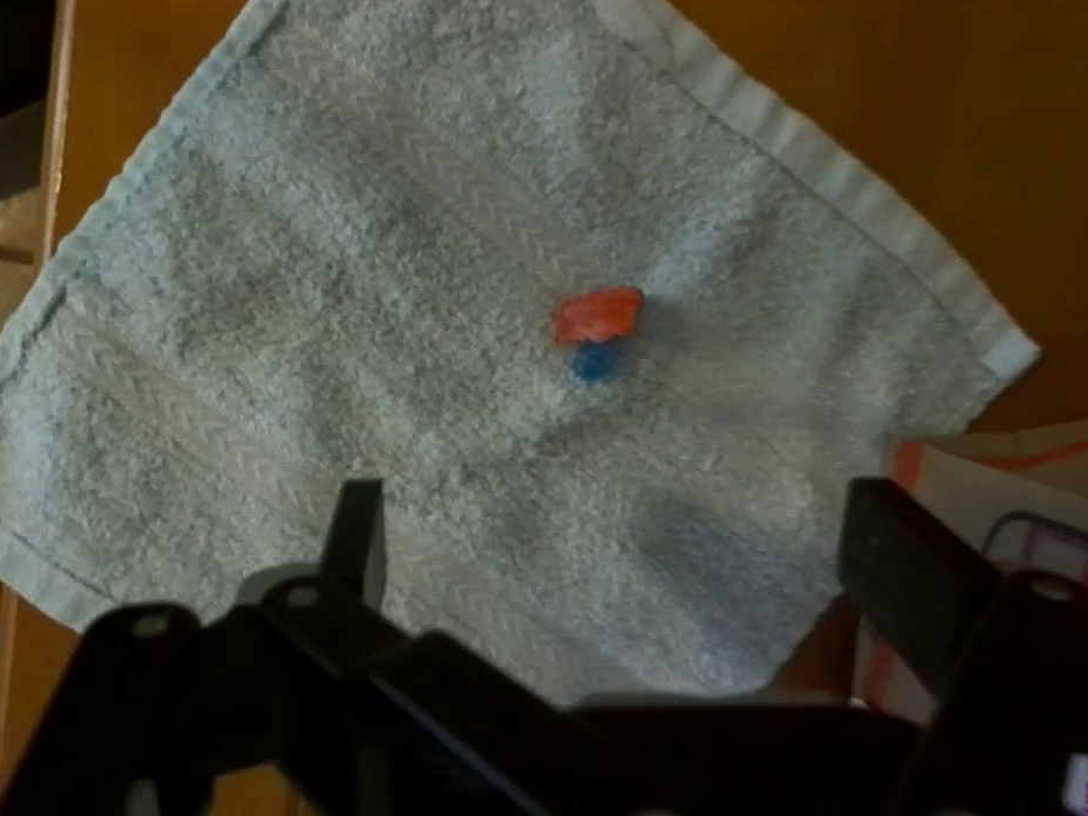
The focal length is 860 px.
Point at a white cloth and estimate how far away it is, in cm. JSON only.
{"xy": [287, 267], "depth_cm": 22.1}
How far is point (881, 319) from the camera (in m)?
0.252
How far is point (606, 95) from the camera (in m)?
0.228
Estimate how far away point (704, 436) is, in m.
0.249
